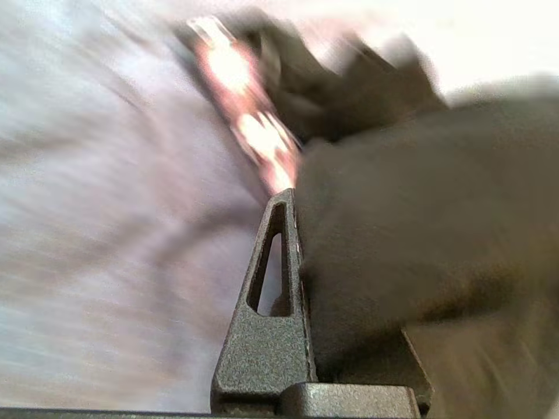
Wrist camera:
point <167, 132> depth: 0.228 m
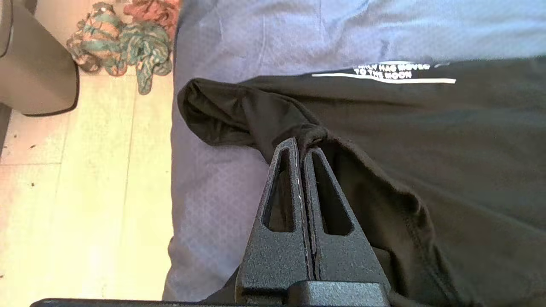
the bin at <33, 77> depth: 0.775 m
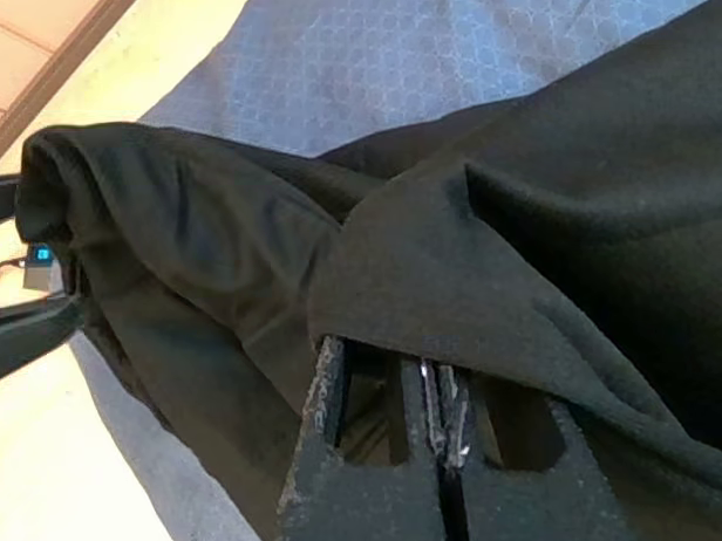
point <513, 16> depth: 0.274 m
